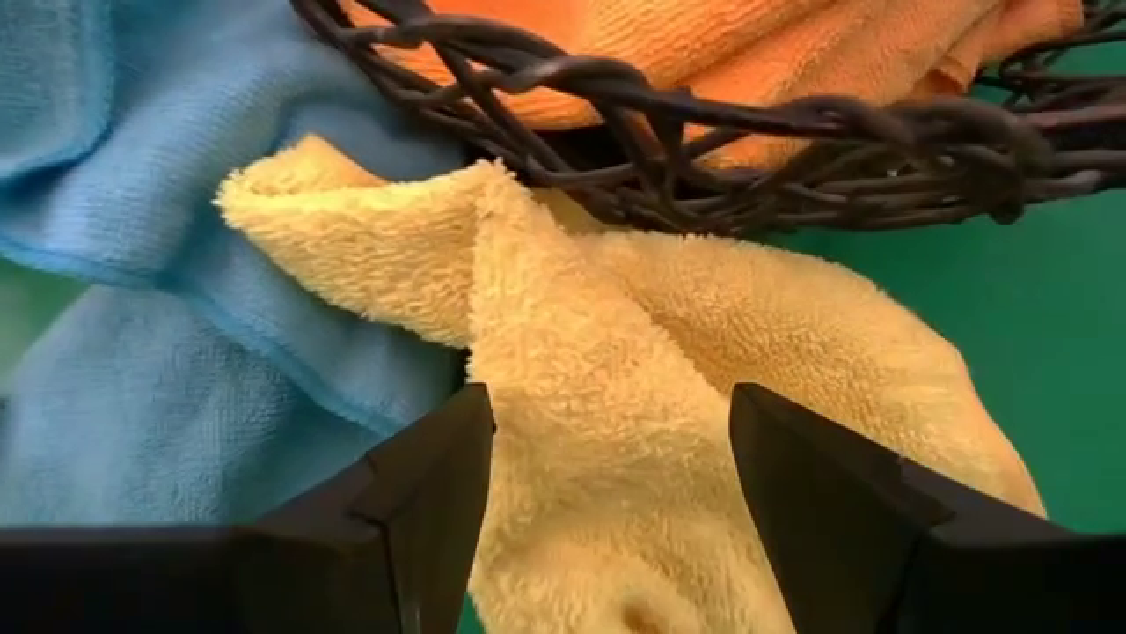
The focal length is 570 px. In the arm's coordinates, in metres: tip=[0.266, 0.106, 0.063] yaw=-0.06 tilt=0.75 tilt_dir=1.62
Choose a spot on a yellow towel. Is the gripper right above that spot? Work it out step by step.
Yellow towel: at (616, 323)
Spot straight below the gripper: (617, 428)
Gap right in the picture ≈ 0.001 m
Gap up in the picture ≈ 0.022 m
Picture right, in the arm's axes = (cos(yaw), sin(yaw)) = (cos(-0.06), sin(-0.06)) = (0.998, -0.060)
Picture up, in the arm's axes = (-sin(yaw), cos(yaw)) = (0.060, 0.998)
Move = gap right · picture right + gap up · picture up = 0.001 · (0.998, -0.060) + 0.022 · (0.060, 0.998) = (0.002, 0.022) m
Target = tip + move = (0.266, 0.106) + (0.002, 0.022) = (0.268, 0.128) m
Distance to move = √(0.002² + 0.022²) = 0.022 m
Lined up (within 0.02 m)? 0.022 ≥ 0.02, so no
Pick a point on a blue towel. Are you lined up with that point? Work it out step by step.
Blue towel: at (204, 388)
Spot straight below the gripper: (617, 428)
Gap right in the picture ≈ -0.106 m
Gap up in the picture ≈ 0.015 m
Picture right, in the arm's axes = (cos(yaw), sin(yaw)) = (cos(-0.06), sin(-0.06)) = (0.998, -0.060)
Picture up, in the arm's axes = (-sin(yaw), cos(yaw)) = (0.060, 0.998)
Move = gap right · picture right + gap up · picture up = -0.106 · (0.998, -0.060) + 0.015 · (0.060, 0.998) = (-0.105, 0.021) m
Target = tip + move = (0.266, 0.106) + (-0.105, 0.021) = (0.161, 0.127) m
Distance to move = √((-0.105)² + 0.021²) = 0.107 m
Lined up (within 0.02 m)? 0.107 ≥ 0.02, so no
